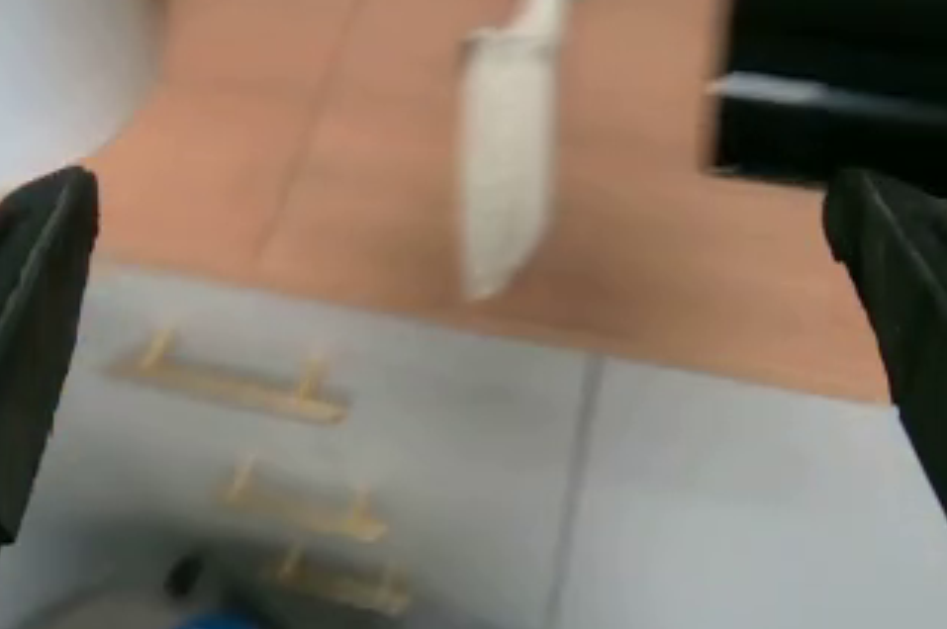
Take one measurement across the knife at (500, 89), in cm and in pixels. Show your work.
True size ≈ 4.6 cm
Opposite edges: (462, 85), (556, 96)
Size in the image = √((556 - 462)² + (96 - 85)²) = 95 px
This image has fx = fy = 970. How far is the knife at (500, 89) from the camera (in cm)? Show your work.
Depth = focal length × true size / size in the image = 970 × 4.6 / 95 = 47.0 cm
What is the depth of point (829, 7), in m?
0.491
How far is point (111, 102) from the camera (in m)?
0.479
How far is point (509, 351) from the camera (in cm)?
44.9
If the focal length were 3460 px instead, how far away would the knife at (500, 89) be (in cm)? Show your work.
Depth = focal length × true size / size in the image = 3460 × 4.6 / 95 = 167.5 cm
